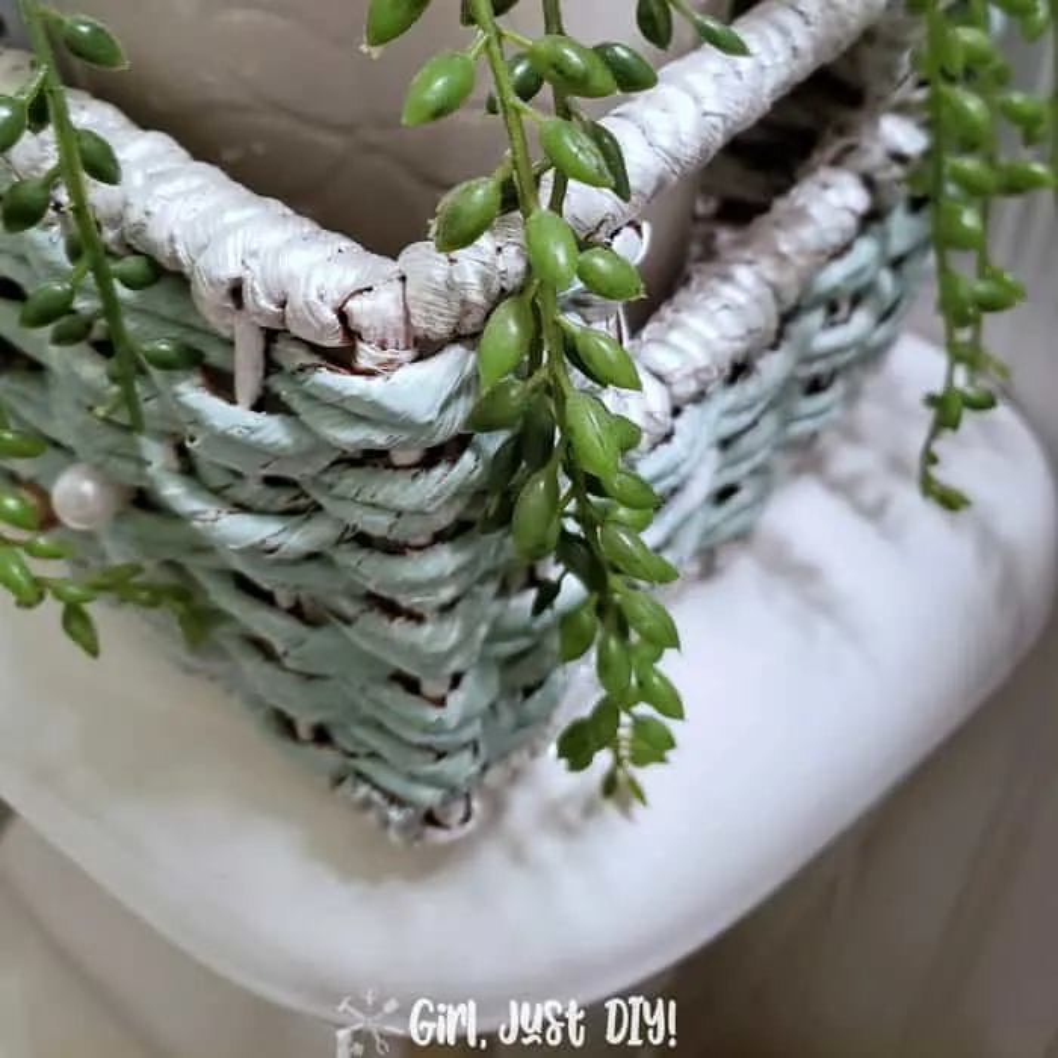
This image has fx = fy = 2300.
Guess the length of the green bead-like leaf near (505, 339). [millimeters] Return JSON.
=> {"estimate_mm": 14}
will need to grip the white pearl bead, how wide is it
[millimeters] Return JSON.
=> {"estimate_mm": 13}
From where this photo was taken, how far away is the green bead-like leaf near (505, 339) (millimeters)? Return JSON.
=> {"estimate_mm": 319}
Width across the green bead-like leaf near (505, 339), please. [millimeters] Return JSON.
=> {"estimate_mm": 6}
